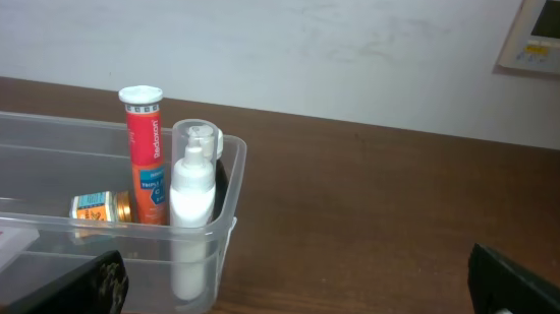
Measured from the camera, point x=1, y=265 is twenty-three centimetres away.
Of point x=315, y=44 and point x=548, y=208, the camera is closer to point x=548, y=208.
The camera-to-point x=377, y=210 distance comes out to forty centimetres.
